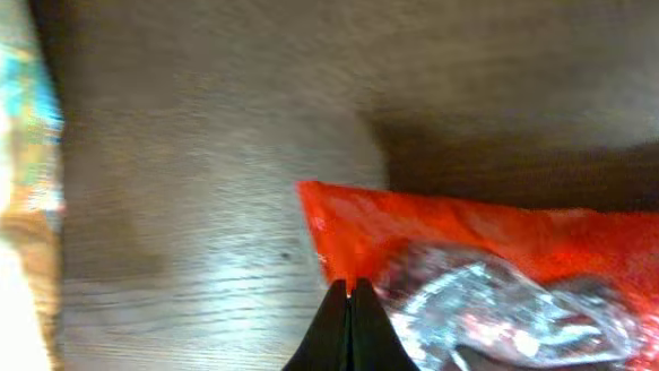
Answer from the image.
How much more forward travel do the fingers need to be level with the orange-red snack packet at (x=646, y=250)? approx. 1.4cm
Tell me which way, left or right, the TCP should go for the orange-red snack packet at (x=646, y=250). right
